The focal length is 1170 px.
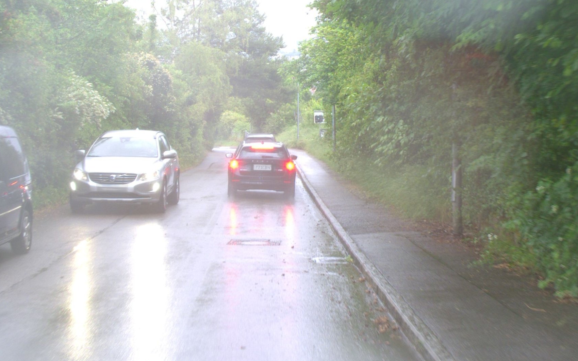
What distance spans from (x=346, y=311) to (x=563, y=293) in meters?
2.02

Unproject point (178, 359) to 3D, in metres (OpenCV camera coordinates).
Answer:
(-0.78, 1.25, 8.20)

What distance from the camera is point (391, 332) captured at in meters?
9.73

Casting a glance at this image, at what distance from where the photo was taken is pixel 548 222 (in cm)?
1093

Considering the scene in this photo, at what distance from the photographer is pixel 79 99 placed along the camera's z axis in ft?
87.5

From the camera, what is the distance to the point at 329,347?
9.04 metres

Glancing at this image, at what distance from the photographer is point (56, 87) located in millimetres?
22705

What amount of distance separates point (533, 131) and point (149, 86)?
25.3 metres

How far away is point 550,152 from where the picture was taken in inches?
447

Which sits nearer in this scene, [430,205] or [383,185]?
[430,205]

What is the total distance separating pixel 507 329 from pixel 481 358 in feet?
3.91

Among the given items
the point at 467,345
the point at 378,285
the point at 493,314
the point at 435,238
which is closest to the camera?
the point at 467,345

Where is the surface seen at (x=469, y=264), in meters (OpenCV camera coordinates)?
(2.16, 1.01, 13.98)

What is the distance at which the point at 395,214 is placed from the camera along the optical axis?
23.0m

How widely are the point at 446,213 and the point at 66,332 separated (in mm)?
11263

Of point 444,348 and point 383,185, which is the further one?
point 383,185

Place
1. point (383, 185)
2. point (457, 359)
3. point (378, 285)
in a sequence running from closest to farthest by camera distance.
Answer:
point (457, 359)
point (378, 285)
point (383, 185)

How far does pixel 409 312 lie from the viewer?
10.0m

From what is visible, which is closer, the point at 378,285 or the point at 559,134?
the point at 559,134

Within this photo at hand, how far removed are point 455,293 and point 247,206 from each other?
18.2 meters

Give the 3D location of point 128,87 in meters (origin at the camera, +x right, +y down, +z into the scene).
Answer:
(-4.29, -2.48, 31.09)

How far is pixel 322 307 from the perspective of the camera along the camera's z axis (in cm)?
1123

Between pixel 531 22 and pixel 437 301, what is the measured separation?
2.63 meters
